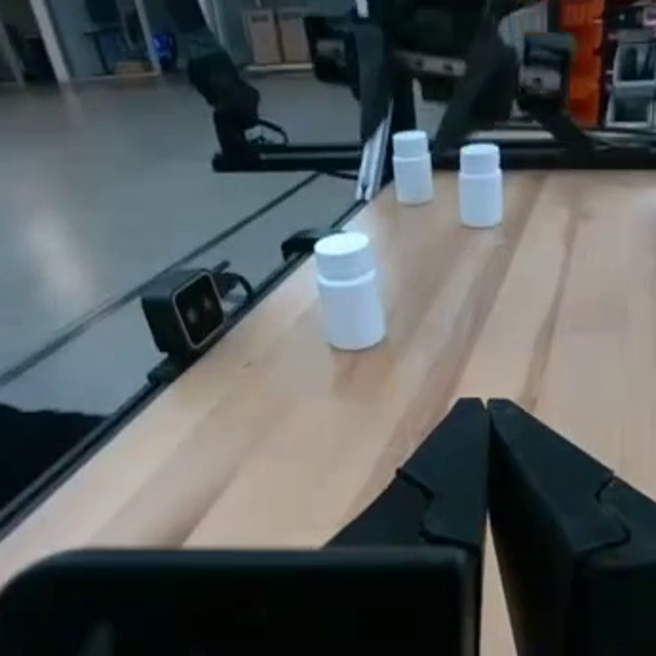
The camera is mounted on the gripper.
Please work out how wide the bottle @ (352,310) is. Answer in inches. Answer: Approx. 1.5 in.
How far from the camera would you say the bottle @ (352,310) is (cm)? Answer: Approx. 40.2 cm.
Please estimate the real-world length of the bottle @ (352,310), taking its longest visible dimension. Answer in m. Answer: Approx. 0.077 m.
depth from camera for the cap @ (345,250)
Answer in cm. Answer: Approx. 38.9 cm.
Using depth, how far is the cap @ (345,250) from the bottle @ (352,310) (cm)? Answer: Approx. 4.0 cm.
